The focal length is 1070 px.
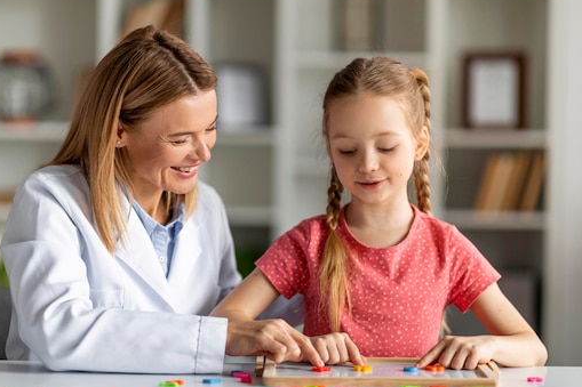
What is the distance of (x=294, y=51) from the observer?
4.35 metres

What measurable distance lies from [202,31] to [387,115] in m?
2.70

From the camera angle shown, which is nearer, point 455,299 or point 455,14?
point 455,299

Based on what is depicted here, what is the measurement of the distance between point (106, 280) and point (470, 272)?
1.98 feet

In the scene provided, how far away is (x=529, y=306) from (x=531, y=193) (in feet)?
1.50

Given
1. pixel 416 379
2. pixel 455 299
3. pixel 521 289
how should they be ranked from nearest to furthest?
pixel 416 379, pixel 455 299, pixel 521 289

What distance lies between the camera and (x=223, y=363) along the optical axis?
160 centimetres

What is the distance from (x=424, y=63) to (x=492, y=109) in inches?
14.0

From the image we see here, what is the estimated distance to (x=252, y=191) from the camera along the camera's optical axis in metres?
4.66

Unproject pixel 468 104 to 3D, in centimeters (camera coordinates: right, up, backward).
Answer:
(73, 37, -445)

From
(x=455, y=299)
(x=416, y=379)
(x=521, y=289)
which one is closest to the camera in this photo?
(x=416, y=379)

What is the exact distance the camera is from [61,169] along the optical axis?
1819 millimetres

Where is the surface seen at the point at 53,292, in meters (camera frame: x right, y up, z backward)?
(-0.36, -0.15, -1.61)

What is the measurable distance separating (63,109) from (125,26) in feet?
1.57

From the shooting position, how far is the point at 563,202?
434 cm

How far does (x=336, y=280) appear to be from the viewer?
5.74 ft

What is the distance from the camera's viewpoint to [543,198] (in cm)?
447

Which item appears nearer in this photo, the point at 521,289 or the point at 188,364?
the point at 188,364

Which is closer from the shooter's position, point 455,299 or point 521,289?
point 455,299

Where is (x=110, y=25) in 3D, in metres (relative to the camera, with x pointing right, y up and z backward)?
(-0.73, 0.68, -4.32)

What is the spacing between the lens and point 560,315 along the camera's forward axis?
435cm

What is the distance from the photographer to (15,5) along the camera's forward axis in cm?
459

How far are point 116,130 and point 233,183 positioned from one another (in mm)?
2827
